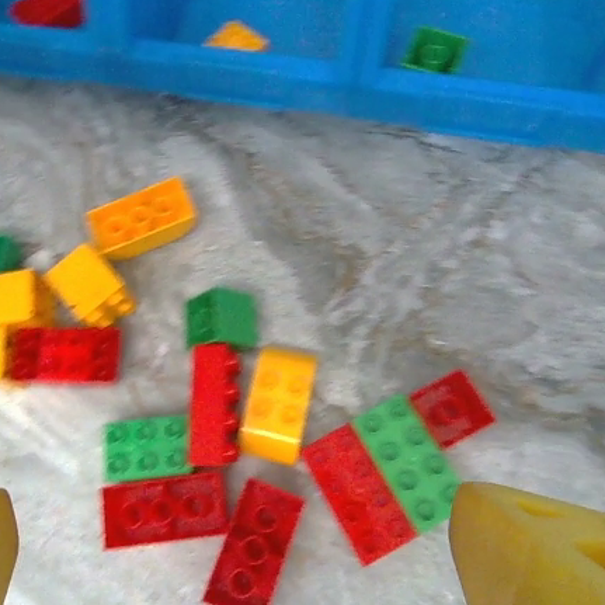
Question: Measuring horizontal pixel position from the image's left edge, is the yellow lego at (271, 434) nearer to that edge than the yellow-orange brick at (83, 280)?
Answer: no

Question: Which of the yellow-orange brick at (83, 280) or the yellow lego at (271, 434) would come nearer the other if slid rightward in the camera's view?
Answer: the yellow-orange brick

